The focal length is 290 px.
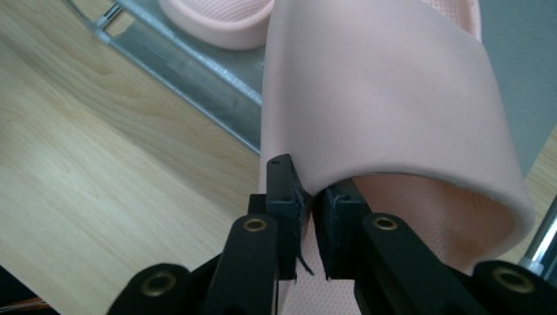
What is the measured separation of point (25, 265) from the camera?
334mm

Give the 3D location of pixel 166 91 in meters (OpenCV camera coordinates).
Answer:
(-0.148, -0.088, 0.377)

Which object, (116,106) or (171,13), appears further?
(116,106)

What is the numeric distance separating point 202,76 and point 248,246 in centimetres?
35.8

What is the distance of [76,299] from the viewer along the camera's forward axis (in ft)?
1.086

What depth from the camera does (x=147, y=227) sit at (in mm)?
349

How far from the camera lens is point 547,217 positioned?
14.49 inches

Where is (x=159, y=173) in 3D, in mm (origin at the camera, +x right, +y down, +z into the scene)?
(-149, 21, 360)

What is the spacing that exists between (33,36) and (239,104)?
291 millimetres

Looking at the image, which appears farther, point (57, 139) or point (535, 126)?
point (57, 139)

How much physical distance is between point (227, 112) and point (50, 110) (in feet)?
0.744

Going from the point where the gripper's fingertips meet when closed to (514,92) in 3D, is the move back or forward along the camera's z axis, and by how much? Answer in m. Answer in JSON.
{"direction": "forward", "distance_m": 0.088}

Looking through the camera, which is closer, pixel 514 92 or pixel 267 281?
pixel 267 281

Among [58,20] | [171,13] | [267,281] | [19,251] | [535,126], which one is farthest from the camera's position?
[58,20]

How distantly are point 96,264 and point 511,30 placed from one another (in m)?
0.466

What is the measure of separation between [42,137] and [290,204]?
16.40 inches

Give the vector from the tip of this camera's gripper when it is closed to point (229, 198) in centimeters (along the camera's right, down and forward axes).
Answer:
(-7.0, 4.6, 24.8)

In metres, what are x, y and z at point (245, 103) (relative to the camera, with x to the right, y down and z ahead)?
(-0.044, -0.072, 0.380)

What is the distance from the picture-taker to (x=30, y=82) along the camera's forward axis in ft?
1.210

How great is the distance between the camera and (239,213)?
35.8cm

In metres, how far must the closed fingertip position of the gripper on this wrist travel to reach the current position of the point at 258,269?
0.060

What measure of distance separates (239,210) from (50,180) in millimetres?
237

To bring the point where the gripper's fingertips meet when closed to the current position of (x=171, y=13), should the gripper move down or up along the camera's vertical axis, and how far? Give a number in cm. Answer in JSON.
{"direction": "up", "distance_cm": 9.5}

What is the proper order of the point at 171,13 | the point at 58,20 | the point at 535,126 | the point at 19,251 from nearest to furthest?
the point at 171,13, the point at 535,126, the point at 19,251, the point at 58,20

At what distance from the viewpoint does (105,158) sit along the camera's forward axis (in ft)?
1.177

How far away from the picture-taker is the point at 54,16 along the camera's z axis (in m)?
0.385

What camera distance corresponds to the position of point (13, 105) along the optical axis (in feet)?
1.190
